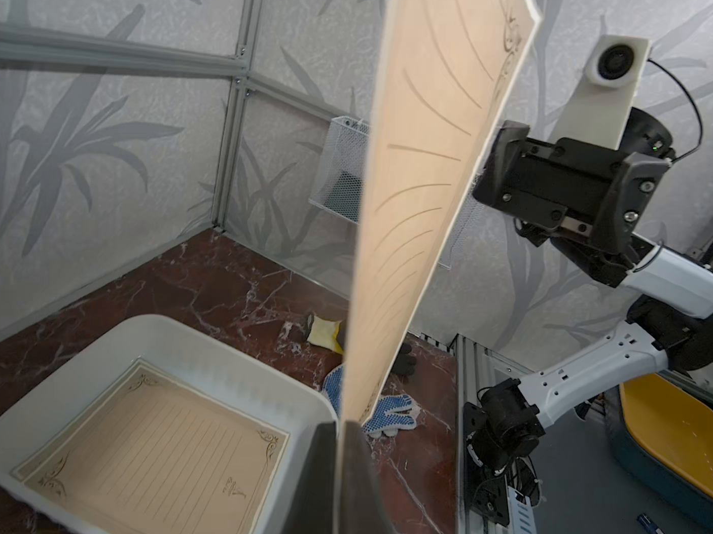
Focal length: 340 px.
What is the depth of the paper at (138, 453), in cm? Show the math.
Physical size: about 26.2 cm
Edges: (74, 421), (257, 513)
Size in pixels = sqrt((257 - 74)^2 + (513 - 421)^2) = 205 px
Depth = focal length * physical size / size in pixels = 340 * 26.2 / 205 = 43.5 cm
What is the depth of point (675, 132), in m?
0.622
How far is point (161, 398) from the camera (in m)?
0.500
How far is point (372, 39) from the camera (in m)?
0.723
